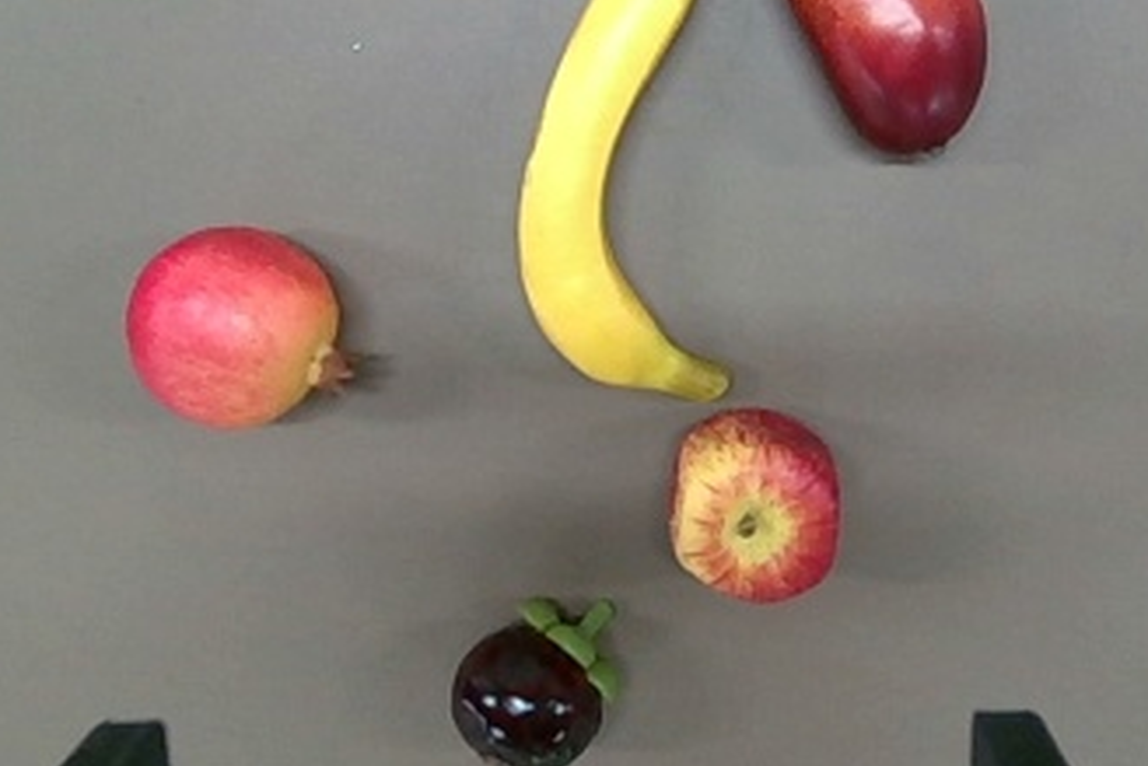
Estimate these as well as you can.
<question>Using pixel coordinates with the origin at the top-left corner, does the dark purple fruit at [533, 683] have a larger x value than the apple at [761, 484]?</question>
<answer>No.</answer>
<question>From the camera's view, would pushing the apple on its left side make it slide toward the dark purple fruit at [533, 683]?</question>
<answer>No.</answer>
